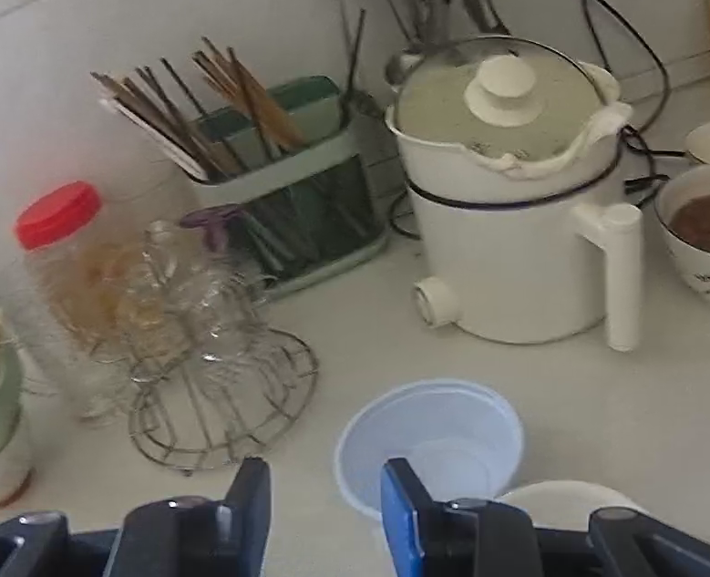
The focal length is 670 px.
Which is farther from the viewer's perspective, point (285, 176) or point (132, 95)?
point (285, 176)

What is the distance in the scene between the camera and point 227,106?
2.000ft

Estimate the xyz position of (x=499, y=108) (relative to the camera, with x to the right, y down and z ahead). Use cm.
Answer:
(10.6, -13.0, 47.0)

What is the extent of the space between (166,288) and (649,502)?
38.2 centimetres

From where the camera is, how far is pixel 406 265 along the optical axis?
0.66 metres

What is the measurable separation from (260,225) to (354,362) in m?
0.17

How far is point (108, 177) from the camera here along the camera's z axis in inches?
25.92

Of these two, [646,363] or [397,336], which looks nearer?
[646,363]

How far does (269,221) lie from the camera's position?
2.068ft

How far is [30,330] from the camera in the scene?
526 millimetres

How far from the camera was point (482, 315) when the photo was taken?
1.711 feet

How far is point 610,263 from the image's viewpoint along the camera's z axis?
431 millimetres

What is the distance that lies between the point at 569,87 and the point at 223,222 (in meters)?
0.31

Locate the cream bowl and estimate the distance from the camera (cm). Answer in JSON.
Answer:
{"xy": [566, 506], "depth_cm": 35.1}

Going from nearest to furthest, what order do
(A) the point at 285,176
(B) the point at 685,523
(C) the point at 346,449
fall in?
1. (B) the point at 685,523
2. (C) the point at 346,449
3. (A) the point at 285,176

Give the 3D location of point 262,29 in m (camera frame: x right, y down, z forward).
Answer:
(-0.092, -0.263, 0.643)

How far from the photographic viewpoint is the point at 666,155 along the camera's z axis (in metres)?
0.70

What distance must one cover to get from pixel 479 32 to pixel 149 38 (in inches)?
12.67
